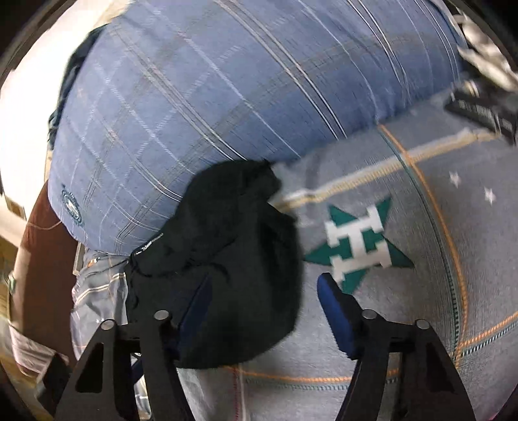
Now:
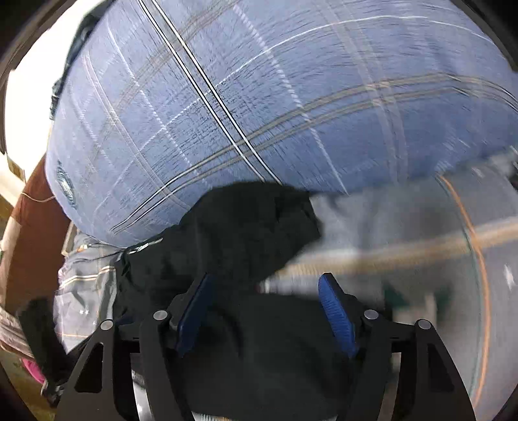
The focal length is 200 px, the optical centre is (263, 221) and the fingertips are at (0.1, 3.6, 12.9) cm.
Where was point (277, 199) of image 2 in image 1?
[245, 171]
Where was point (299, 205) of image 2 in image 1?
[262, 172]
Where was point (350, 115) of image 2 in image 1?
[280, 96]
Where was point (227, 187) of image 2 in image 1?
[206, 171]
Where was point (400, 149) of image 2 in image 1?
[329, 110]
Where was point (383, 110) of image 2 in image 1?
[304, 86]
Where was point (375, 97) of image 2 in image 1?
[295, 78]
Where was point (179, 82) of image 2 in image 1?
[159, 100]
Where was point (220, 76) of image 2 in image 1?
[186, 90]
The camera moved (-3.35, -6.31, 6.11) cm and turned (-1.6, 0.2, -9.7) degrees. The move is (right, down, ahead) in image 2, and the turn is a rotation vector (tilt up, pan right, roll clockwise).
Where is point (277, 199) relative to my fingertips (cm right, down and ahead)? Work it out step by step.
Same point in image 1: (245, 171)
Lens distortion: small
With the camera's turn undone = (245, 171) rotated by (1.6, -0.2, 9.7) degrees = (253, 163)
Parallax in y = 163 - 199 = -36 px
Pixels from centre = 163 - 221 = -58 px
Depth = (focal length · move down - pixels from centre · move ahead) / parallax = (200 · (-6.31) - (-58) · 6.11) / (-36) = (-1262 - (-354.38)) / (-36) = -907.62 / (-36) = 25.2 cm
Right of the camera = (x - centre x) · depth / focal length = (277 - 263) · 25.2 / 200 = 1.8 cm
Down from the camera = (y - centre y) · depth / focal length = (199 - 221) · 25.2 / 200 = -2.8 cm
From the fingertips = (right, down, depth) - fingertips = (1.8, -2.8, 25.2) - (0.1, 3.6, 12.9) = (1.7, -6.4, 12.3) cm
Would the fingertips close on that exact spot? no
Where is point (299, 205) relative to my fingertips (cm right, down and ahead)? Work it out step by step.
Same point in image 1: (262, 172)
Lens distortion: small
With the camera's turn undone = (262, 172) rotated by (1.6, -0.2, 9.7) degrees = (270, 167)
Parallax in y = 167 - 205 = -38 px
Pixels from centre = 167 - 221 = -54 px
Depth = (focal length · move down - pixels from centre · move ahead) / parallax = (200 · (-6.31) - (-54) · 6.11) / (-38) = (-1262 - (-329.94)) / (-38) = -932.06 / (-38) = 24.5 cm
Right of the camera = (x - centre x) · depth / focal length = (299 - 263) · 24.5 / 200 = 4.4 cm
Down from the camera = (y - centre y) · depth / focal length = (205 - 221) · 24.5 / 200 = -2.0 cm
From the fingertips = (right, down, depth) - fingertips = (4.4, -2.0, 24.5) - (0.1, 3.6, 12.9) = (4.3, -5.6, 11.6) cm
Would the fingertips close on that exact spot? no
